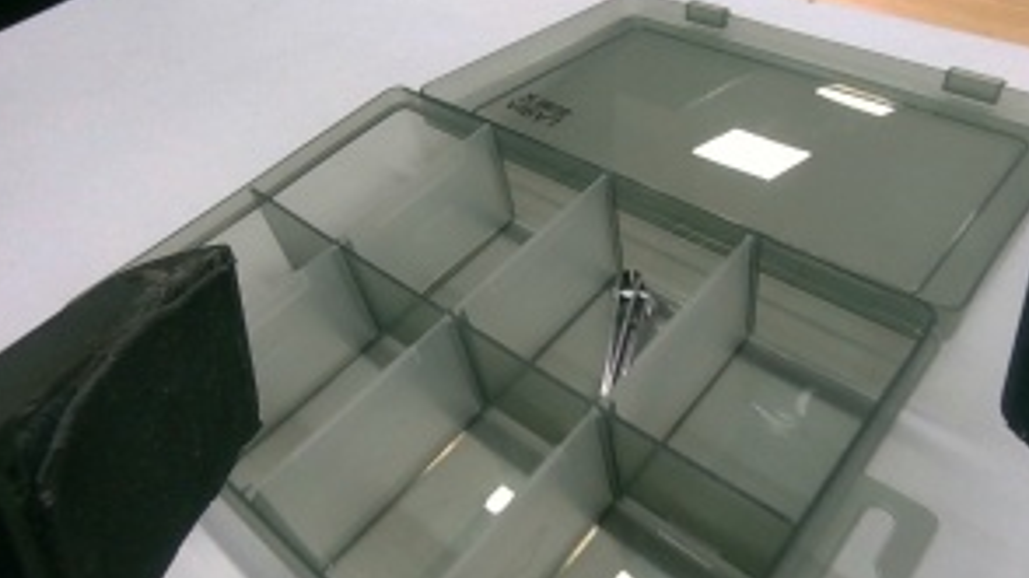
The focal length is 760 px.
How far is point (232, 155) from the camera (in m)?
0.321
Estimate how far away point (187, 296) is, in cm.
7.5
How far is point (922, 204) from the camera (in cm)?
24.9
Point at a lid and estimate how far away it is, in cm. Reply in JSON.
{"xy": [876, 155], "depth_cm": 26.8}
